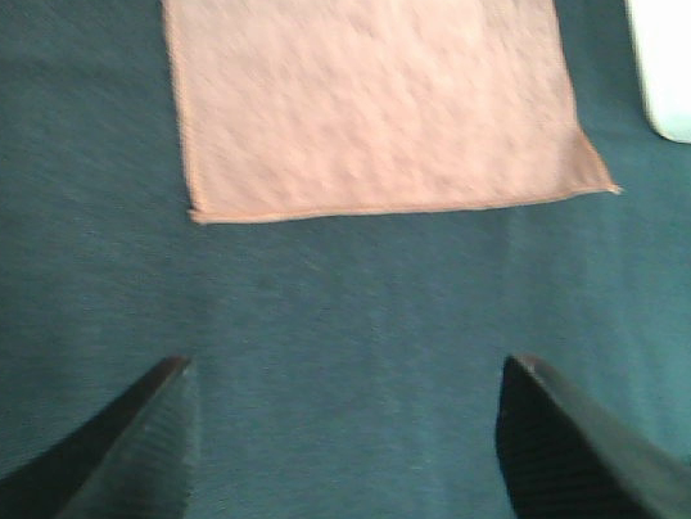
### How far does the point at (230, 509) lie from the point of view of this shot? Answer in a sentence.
The estimated depth of the point at (230, 509) from the camera is 273 mm.

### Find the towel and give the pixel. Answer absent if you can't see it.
(364, 77)

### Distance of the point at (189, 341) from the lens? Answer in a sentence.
The distance from the camera to the point at (189, 341) is 271 mm.

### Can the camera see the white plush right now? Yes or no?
No.

